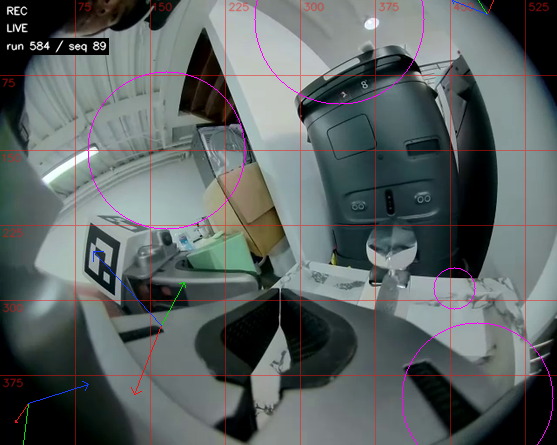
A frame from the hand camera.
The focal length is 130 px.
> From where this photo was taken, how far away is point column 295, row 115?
Approx. 68.8 centimeters.
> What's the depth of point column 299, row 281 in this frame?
Approx. 29.5 centimeters.
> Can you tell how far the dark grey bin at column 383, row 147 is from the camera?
Approx. 31.6 centimeters.
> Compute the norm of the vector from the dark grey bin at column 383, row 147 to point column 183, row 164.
Approx. 359.2 centimeters.
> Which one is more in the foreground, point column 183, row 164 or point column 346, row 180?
Point column 346, row 180.
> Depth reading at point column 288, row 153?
Approx. 63.6 centimeters.
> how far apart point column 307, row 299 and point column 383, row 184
Approx. 46.7 centimeters.
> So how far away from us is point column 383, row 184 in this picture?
Approx. 36.5 centimeters.
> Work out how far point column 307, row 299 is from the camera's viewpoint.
Approx. 8.7 centimeters.
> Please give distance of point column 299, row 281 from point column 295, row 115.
Approx. 90.1 centimeters.
